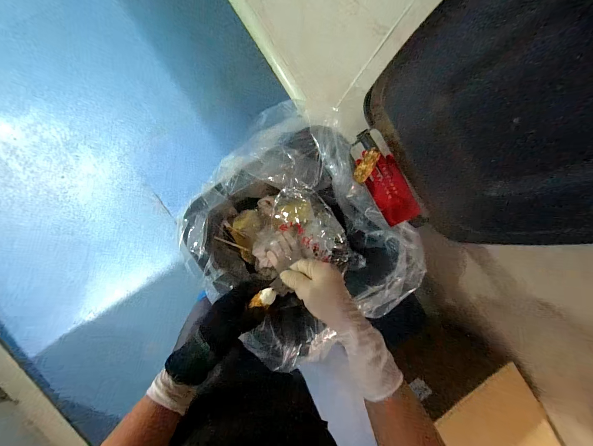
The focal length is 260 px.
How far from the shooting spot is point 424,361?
1.016 metres

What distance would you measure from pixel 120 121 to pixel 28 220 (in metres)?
0.485

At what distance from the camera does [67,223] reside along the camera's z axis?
0.949 metres

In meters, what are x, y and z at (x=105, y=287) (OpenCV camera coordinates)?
(-0.732, 0.246, 0.978)

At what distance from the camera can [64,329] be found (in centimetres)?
93.8

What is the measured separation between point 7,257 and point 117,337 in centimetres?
47.5

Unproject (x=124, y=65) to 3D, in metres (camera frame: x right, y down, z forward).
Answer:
(-0.645, -0.590, 0.956)

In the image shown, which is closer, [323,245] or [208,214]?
[208,214]

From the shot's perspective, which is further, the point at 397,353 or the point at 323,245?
the point at 397,353

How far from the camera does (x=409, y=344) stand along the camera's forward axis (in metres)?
1.058

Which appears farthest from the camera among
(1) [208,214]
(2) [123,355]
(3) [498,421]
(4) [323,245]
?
(2) [123,355]

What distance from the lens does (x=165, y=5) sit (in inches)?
38.19

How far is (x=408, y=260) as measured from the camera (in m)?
0.593

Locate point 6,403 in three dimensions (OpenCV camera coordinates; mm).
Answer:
(-955, 592, 841)

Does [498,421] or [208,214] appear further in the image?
[498,421]

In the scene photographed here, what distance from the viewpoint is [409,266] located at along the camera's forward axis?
0.597 m

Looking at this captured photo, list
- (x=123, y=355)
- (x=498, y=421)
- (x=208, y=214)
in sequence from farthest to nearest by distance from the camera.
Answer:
(x=123, y=355) > (x=498, y=421) > (x=208, y=214)

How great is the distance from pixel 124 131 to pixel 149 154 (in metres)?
0.116

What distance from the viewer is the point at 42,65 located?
0.906m

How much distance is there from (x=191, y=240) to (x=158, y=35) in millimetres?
932

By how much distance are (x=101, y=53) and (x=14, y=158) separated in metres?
0.486

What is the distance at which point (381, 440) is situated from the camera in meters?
0.300

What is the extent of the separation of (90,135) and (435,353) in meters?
1.539
